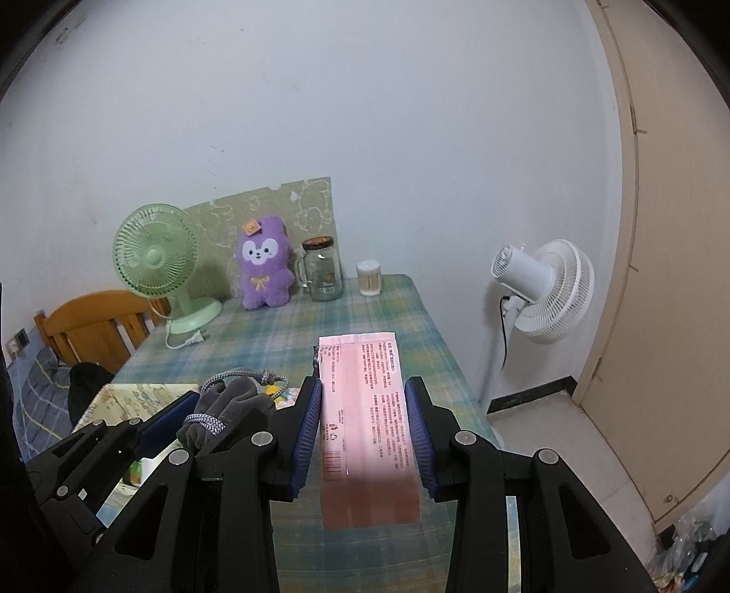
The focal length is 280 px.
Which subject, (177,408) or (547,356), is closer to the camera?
(177,408)

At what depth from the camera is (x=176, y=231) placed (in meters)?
0.50

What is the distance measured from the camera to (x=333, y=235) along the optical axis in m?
0.72

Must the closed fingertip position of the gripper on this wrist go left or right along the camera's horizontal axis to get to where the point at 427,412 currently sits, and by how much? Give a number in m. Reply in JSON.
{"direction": "right", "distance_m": 0.022}

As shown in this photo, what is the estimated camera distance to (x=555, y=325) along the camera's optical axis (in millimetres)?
562

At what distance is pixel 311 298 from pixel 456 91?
68.6cm

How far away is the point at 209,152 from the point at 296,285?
453mm

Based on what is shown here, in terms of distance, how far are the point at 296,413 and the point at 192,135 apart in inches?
31.71

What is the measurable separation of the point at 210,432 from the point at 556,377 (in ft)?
4.75

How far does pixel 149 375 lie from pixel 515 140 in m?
1.11

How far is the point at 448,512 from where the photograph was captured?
222 mm

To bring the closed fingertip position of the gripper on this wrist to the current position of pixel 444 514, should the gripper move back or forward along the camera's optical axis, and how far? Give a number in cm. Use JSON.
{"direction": "forward", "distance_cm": 9.3}

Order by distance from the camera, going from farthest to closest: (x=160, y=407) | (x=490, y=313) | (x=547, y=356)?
(x=547, y=356) > (x=490, y=313) > (x=160, y=407)

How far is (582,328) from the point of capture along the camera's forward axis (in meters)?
0.96

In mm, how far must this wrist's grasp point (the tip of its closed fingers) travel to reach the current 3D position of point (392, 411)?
18

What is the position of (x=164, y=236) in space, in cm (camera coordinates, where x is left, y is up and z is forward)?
(43.0, 16.9, 48.4)

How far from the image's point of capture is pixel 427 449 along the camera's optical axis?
0.261 ft

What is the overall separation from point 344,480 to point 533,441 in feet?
4.15

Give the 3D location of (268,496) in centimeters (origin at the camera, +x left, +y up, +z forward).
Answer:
(2.7, -5.2, 6.5)

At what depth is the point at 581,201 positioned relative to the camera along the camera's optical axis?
70.3 centimetres

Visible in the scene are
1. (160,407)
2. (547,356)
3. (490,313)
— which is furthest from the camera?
(547,356)

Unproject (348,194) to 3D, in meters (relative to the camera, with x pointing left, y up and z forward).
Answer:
(0.037, 0.307, 0.675)

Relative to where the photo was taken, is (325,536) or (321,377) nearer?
(321,377)

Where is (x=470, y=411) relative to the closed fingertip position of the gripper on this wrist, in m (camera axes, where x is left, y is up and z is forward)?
(-0.141, -0.092, 0.208)

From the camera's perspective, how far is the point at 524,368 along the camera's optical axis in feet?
3.46

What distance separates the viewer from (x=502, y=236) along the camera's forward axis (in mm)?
757

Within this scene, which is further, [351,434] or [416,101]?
[416,101]
